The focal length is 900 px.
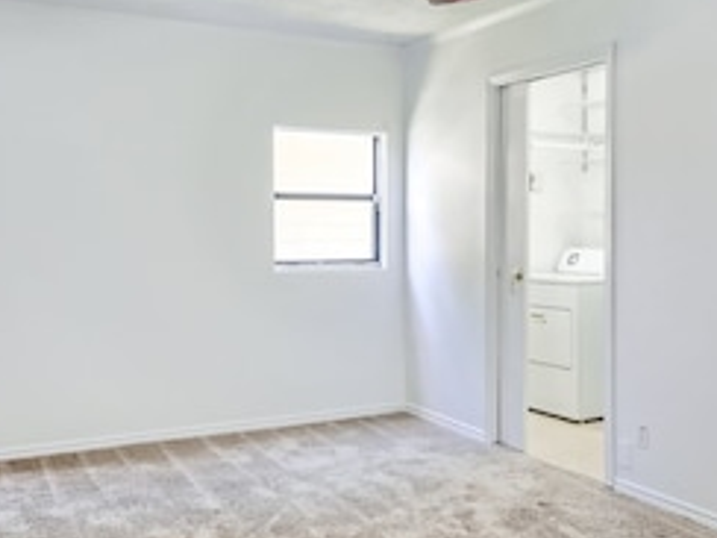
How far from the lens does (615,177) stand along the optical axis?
4.13 m

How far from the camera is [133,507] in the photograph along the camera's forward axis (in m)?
4.05

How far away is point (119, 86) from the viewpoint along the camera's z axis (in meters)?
4.99

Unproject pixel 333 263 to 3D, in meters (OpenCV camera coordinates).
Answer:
(-0.15, -0.05, 5.76)

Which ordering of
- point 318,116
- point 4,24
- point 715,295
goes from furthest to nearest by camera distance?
point 318,116, point 4,24, point 715,295

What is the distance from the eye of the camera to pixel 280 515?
12.8 feet

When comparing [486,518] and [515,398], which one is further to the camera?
[515,398]

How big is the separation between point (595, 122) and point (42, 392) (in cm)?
421

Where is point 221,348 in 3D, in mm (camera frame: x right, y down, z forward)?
(-794, 451, 5354)

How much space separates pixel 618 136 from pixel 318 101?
2.12 metres

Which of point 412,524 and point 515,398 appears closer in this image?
point 412,524

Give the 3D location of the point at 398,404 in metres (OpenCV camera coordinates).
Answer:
(0.26, 0.86, 5.93)

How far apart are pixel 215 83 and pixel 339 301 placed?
1538 millimetres

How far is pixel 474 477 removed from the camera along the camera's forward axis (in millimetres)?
4458

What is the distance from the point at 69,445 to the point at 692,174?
347 centimetres

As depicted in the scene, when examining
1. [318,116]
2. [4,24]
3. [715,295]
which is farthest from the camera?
[318,116]

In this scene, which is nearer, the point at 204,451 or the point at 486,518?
the point at 486,518

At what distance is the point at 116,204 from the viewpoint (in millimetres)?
5005

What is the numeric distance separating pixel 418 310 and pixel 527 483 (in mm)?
1676

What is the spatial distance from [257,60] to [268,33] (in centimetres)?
18

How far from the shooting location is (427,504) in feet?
13.3

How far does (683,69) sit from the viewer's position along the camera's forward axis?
375 centimetres

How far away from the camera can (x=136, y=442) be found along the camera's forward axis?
513 cm
